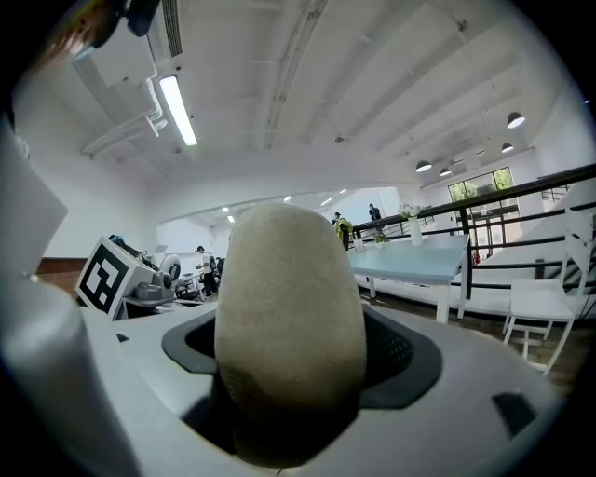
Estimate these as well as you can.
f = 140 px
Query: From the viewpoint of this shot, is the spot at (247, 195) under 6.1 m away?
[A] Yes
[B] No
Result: A
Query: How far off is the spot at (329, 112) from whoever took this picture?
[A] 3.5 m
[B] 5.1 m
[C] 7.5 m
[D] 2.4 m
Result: D
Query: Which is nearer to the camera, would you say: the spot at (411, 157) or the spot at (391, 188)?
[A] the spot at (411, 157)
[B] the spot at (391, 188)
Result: A
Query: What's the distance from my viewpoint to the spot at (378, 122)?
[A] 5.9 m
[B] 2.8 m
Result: B
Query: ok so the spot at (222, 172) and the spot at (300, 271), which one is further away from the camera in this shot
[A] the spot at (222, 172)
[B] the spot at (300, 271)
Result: A
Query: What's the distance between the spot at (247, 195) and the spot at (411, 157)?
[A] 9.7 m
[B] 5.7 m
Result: B
